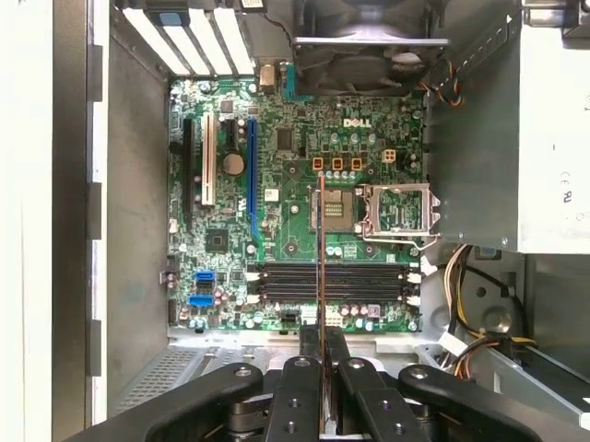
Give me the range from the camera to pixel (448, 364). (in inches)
About 13.2 in.
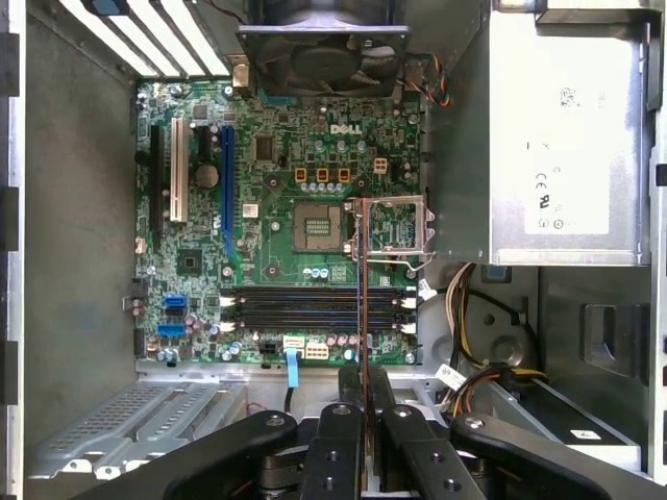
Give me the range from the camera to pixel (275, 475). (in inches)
About 4.0 in.
